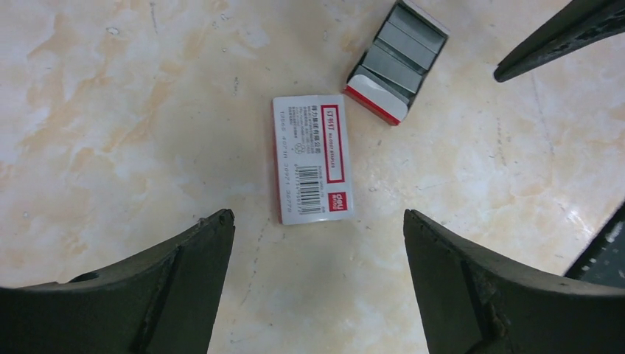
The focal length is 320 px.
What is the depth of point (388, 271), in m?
0.187
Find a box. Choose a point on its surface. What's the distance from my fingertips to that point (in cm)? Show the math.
Where the fingertips would meet: pixel (317, 218), depth ~ 14.9 cm
Box: pixel (313, 167), depth ~ 17.0 cm
Ahead = object depth - fingertip depth = 17.0 - 14.9 = 2.1 cm
Right of the fingertips ~ -0.2 cm
Down from the fingertips ~ -2.4 cm
Total distance = sqrt(ahead**2 + right**2 + down**2) = sqrt(2.1**2 + (-0.2)**2 + (-2.4)**2) = 3.2 cm
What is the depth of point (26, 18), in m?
0.159
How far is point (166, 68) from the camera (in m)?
0.171
